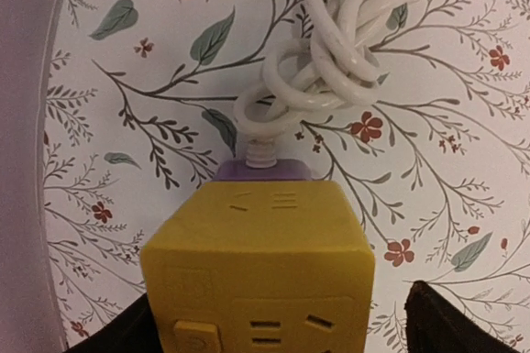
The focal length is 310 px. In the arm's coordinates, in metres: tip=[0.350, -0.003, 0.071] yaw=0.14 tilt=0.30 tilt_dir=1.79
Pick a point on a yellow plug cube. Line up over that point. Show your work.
Yellow plug cube: at (259, 269)
Spot straight below the gripper: (291, 302)
Gap right in the picture ≈ -0.008 m
Gap up in the picture ≈ 0.025 m
Picture right, in the arm's axes = (cos(yaw), sin(yaw)) = (cos(0.14), sin(0.14)) = (0.990, 0.140)
Picture up, in the arm's axes = (-sin(yaw), cos(yaw)) = (-0.140, 0.990)
Move = gap right × picture right + gap up × picture up = -0.008 × (0.990, 0.140) + 0.025 × (-0.140, 0.990) = (-0.011, 0.024) m
New position = tip + move = (0.350, -0.003) + (-0.011, 0.024) = (0.339, 0.021) m
Distance to move = √((-0.011)² + 0.024²) = 0.026 m
Already lined up (within 0.02 m)? 0.026 ≥ 0.02, so no
